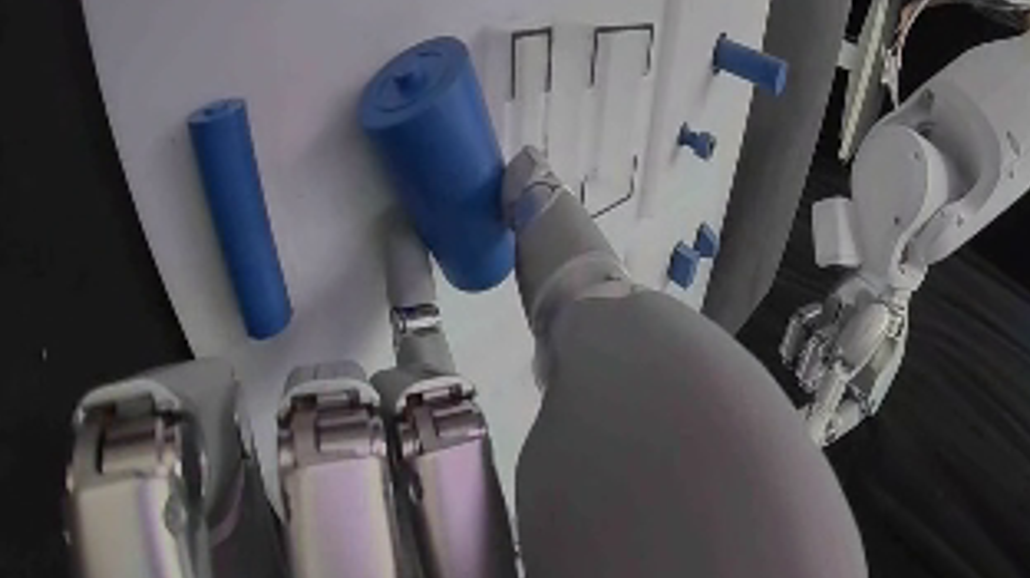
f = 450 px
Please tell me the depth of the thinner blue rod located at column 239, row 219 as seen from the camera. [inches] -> 4
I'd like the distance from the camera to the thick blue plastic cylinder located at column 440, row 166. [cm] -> 12
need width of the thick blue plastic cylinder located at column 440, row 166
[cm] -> 3
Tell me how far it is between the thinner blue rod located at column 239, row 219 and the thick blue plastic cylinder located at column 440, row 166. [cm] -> 5
